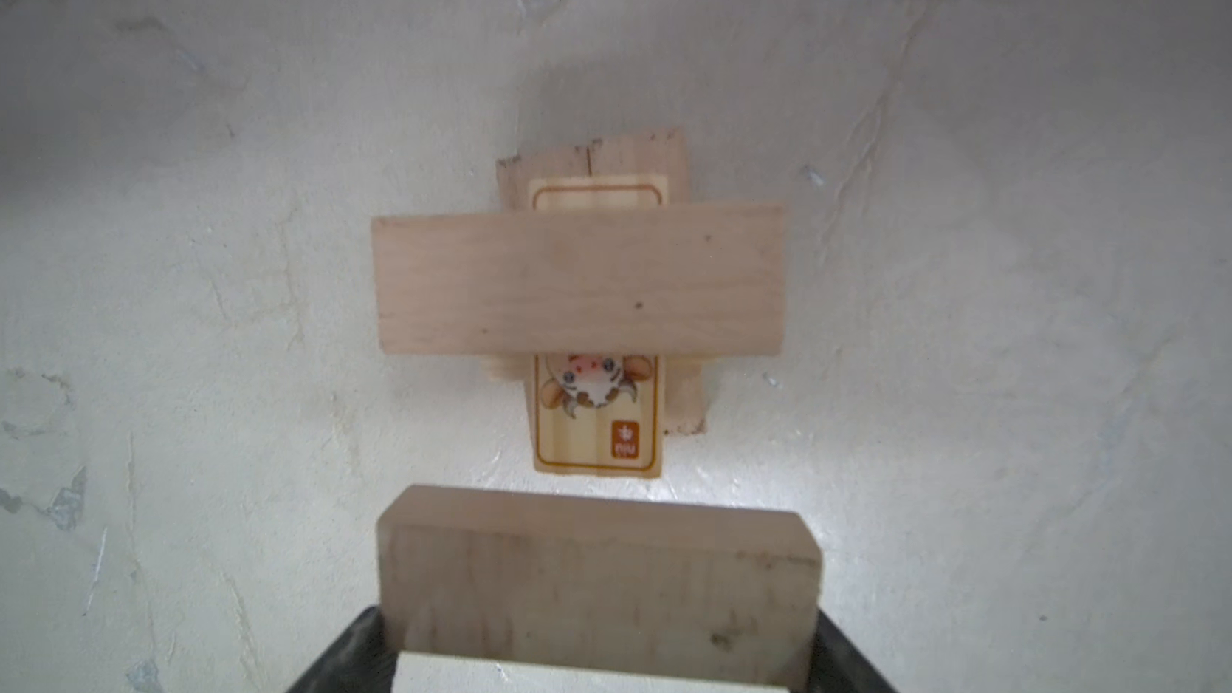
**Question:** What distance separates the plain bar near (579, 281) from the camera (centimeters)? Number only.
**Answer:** 8.9

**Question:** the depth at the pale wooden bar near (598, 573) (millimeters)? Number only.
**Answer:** 84

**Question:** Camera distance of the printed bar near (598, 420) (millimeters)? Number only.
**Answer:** 107

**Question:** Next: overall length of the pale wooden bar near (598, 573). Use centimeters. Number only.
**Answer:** 7.4

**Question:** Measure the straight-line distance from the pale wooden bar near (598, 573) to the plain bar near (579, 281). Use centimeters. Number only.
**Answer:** 4.7

